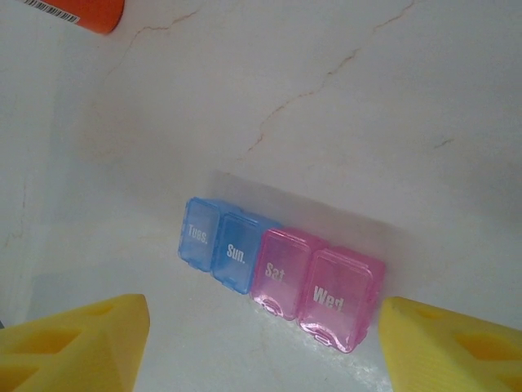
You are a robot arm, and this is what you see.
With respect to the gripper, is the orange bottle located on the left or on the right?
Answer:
left
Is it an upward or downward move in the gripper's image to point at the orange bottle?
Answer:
up
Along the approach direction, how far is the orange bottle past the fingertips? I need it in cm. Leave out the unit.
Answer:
23.1
